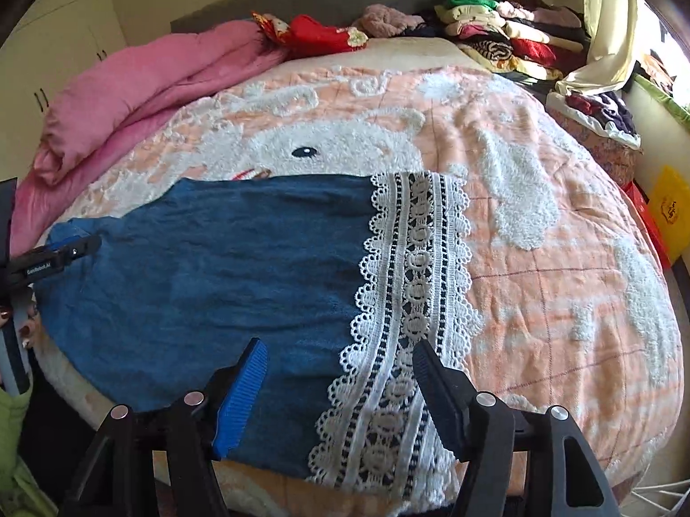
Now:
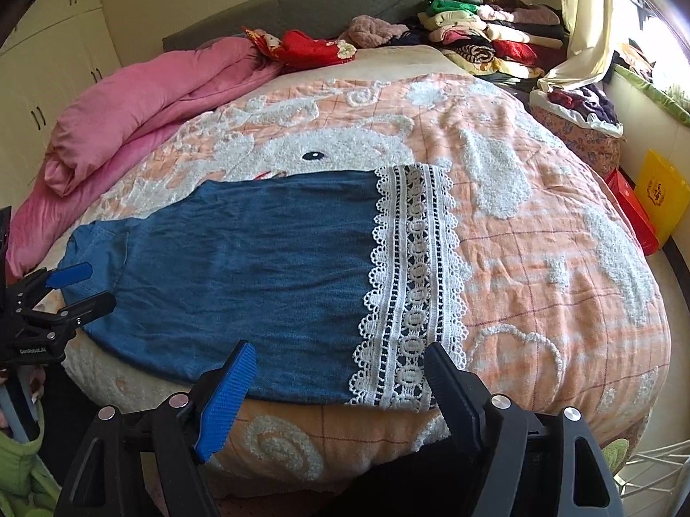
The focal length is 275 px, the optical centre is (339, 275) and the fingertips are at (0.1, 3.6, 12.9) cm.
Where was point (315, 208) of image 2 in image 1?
[292, 224]
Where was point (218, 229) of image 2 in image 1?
[182, 241]
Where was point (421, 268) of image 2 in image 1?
[418, 321]
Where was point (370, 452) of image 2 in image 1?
out of view
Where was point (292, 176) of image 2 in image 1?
[274, 178]
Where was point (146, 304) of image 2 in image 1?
[107, 321]
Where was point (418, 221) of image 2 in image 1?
[421, 252]
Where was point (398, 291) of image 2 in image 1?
[386, 350]
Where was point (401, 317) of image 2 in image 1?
[383, 385]
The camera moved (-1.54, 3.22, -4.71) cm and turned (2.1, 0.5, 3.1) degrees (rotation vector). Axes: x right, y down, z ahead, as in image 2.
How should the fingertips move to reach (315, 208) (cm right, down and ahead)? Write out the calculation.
Match in image 1: (292, 224)
Lens distortion: small
Without the rotation = (292, 224) rotated by (-2.1, -0.5, -3.1) degrees = (287, 237)
Disparity in y = 237 − 208 = 29 px
Pixels from centre = 237 − 275 = -38 px
Depth = (focal length × move down − pixels from centre × move ahead) ÷ disparity = (275 × 3.22 − (-38) × (-4.71)) ÷ 29 = (885.5 − 178.98) ÷ 29 = 706.52 ÷ 29 = 24.4 cm
Right of the camera ≈ -2.2 cm
Down from the camera ≈ -6.1 cm
From the fingertips = (right, down, depth) − fingertips = (-2.2, -6.1, 24.4) − (0.1, 3.6, 12.9) = (-2.3, -9.7, 11.5) cm
Would the fingertips close on that exact spot? no
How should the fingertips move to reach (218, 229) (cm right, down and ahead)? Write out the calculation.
Match in image 1: (182, 241)
Lens distortion: too large to triangulate
Estimated depth ≈ 25.6 cm
Right of the camera ≈ -12.2 cm
Down from the camera ≈ -4.7 cm
From the fingertips = (right, down, depth) − fingertips = (-12.2, -4.7, 25.6) − (0.1, 3.6, 12.9) = (-12.3, -8.3, 12.7) cm
Would the fingertips close on that exact spot? no
